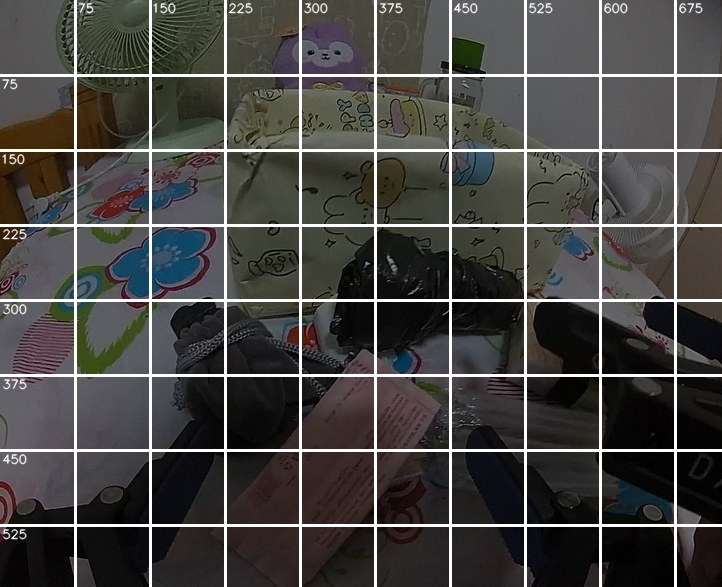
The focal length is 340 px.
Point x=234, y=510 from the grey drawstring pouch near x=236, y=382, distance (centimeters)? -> 4.8
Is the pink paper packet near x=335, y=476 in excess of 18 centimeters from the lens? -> No.
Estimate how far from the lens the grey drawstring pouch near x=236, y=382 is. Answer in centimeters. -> 11.3
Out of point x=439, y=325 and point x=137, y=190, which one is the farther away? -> point x=137, y=190
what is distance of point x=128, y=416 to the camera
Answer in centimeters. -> 12.3
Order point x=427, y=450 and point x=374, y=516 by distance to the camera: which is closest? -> point x=374, y=516
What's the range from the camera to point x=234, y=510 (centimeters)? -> 9.6
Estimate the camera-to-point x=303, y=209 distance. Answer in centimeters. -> 13.6
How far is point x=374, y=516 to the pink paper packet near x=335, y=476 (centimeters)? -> 2.7
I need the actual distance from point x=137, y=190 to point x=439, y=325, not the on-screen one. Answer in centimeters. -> 34.0
